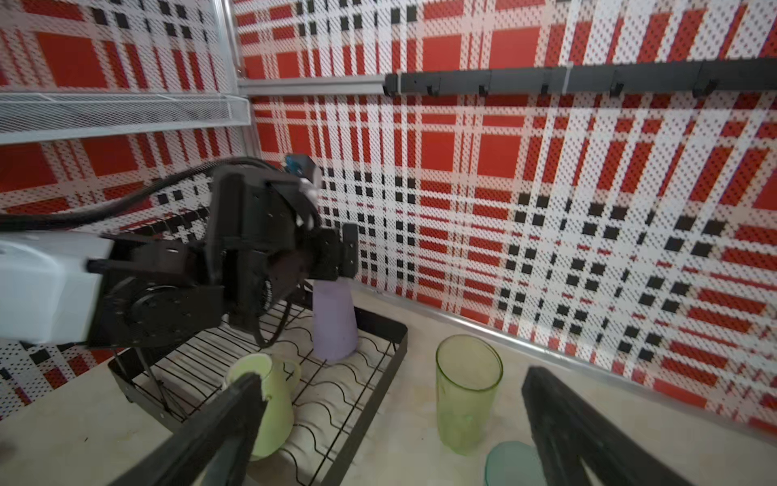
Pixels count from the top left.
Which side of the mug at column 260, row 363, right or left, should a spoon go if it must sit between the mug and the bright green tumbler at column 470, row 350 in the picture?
right
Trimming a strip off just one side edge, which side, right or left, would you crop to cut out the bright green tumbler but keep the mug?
right
